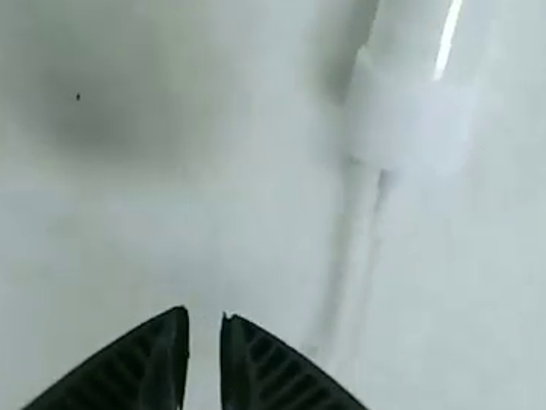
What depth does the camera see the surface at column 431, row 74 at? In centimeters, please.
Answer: 13.0 cm.
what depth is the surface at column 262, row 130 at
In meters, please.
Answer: 0.141 m.
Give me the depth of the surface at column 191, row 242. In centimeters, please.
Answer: 15.9 cm.
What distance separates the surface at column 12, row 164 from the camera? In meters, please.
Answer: 0.154 m.
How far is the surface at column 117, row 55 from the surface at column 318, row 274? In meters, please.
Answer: 0.066 m.
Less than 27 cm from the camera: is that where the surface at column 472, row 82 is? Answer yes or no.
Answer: Yes.
